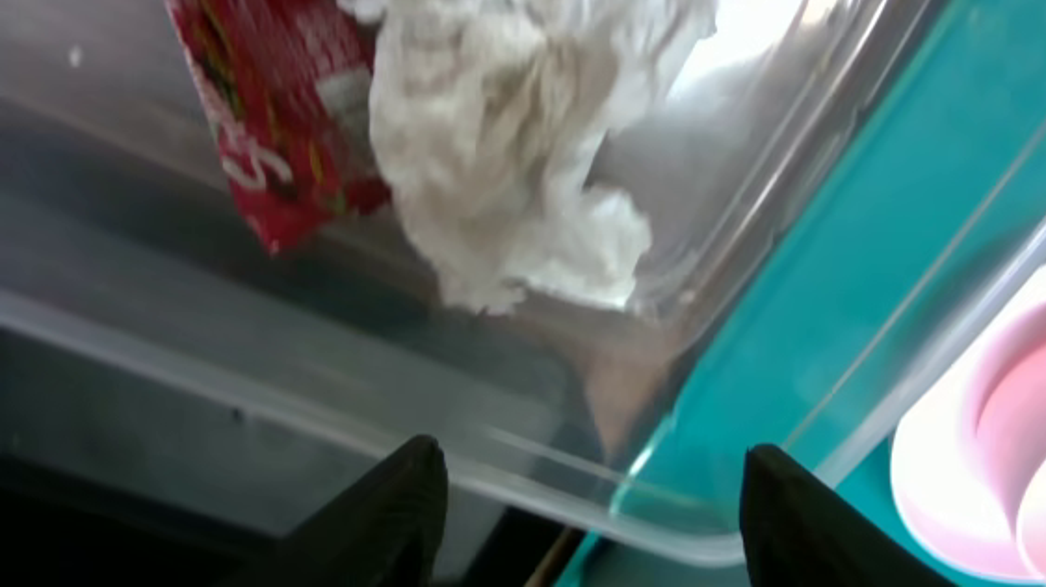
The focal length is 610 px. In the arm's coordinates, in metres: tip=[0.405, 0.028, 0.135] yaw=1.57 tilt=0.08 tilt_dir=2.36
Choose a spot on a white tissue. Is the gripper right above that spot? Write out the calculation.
White tissue: at (511, 123)
Where the gripper would land: (576, 244)
Error right in the picture ≈ -0.018 m
Error up in the picture ≈ 0.036 m
Picture right, in the arm's axes = (cos(yaw), sin(yaw)) = (cos(1.57), sin(1.57)) = (0.001, 1.000)
Picture up, in the arm's axes = (-sin(yaw), cos(yaw)) = (-1.000, 0.001)
Move = error right × picture right + error up × picture up = -0.018 × (0.001, 1.000) + 0.036 × (-1.000, 0.001) = (-0.036, -0.018) m
Goal = tip + move = (0.405, 0.028) + (-0.036, -0.018) = (0.369, 0.010) m
Length of the move = √((-0.036)² + (-0.018)²) = 0.040 m
Lined up (within 0.02 m)? 0.040 ≥ 0.02, so no
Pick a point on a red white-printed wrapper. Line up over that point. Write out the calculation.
Red white-printed wrapper: at (261, 69)
Where the gripper would land: (576, 244)
Error right in the picture ≈ -0.087 m
Error up in the picture ≈ 0.050 m
Picture right, in the arm's axes = (cos(yaw), sin(yaw)) = (cos(1.57), sin(1.57)) = (0.001, 1.000)
Picture up, in the arm's axes = (-sin(yaw), cos(yaw)) = (-1.000, 0.001)
Move = error right × picture right + error up × picture up = -0.087 × (0.001, 1.000) + 0.050 × (-1.000, 0.001) = (-0.050, -0.087) m
Goal = tip + move = (0.405, 0.028) + (-0.050, -0.087) = (0.355, -0.059) m
Length of the move = √((-0.050)² + (-0.087)²) = 0.100 m
Lined up before the move (within 0.02 m)? 0.100 ≥ 0.02, so no
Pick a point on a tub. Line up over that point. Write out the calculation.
Tub: at (781, 69)
Where the gripper would land: (576, 244)
Error right in the picture ≈ 0.070 m
Error up in the picture ≈ 0.047 m
Picture right, in the arm's axes = (cos(yaw), sin(yaw)) = (cos(1.57), sin(1.57)) = (0.001, 1.000)
Picture up, in the arm's axes = (-sin(yaw), cos(yaw)) = (-1.000, 0.001)
Move = error right × picture right + error up × picture up = 0.070 × (0.001, 1.000) + 0.047 × (-1.000, 0.001) = (-0.047, 0.070) m
Goal = tip + move = (0.405, 0.028) + (-0.047, 0.070) = (0.358, 0.098) m
Length of the move = √((-0.047)² + 0.070²) = 0.084 m
Lined up before the move (within 0.02 m)? 0.084 ≥ 0.02, so no
